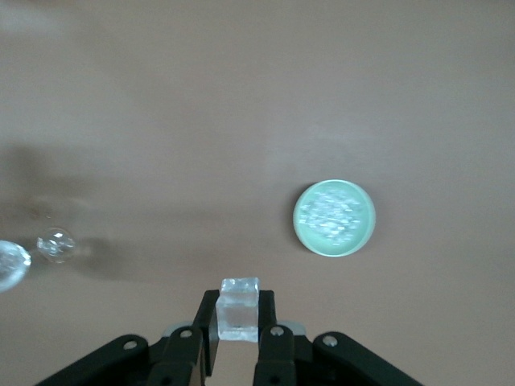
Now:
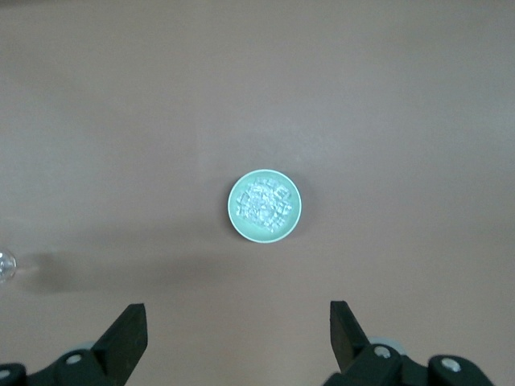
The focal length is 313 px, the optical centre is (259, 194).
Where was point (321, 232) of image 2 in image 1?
[387, 251]
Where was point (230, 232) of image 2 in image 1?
[292, 240]
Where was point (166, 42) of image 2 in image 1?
[247, 36]
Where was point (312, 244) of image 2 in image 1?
[376, 262]
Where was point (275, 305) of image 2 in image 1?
[328, 322]
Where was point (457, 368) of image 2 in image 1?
on the gripper
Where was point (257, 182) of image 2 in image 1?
[326, 191]
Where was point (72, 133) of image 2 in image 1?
[142, 121]
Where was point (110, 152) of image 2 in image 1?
[178, 144]
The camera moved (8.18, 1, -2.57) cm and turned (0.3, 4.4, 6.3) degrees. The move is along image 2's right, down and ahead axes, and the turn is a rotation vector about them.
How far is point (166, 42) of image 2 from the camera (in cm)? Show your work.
Match in image 1: (247, 36)
Lens distortion: small
Without the rotation = (247, 36) rotated by (-0.3, -4.4, -6.3) degrees = (206, 40)
Parallax in x = 206 - 166 = 40 px
Pixels from centre = 206 - 259 = -53 px
Depth = (focal length * move right - pixels from centre * move ahead) / parallax = (313 * 8.18 - (-53) * (-2.57)) / 40 = (2560.34 - 136.21) / 40 = 2424.13 / 40 = 60.6 cm
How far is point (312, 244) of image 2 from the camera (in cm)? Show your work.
Match in image 1: (376, 262)
Lens distortion: small
Without the rotation = (376, 262) rotated by (-0.3, -4.4, -6.3) degrees = (356, 250)
Parallax in x = 356 - 312 = 44 px
Pixels from centre = 356 - 259 = 97 px
Depth = (focal length * move right - pixels from centre * move ahead) / parallax = (313 * 8.18 - 97 * (-2.57)) / 44 = (2560.34 - (-249.29)) / 44 = 2809.63 / 44 = 63.9 cm
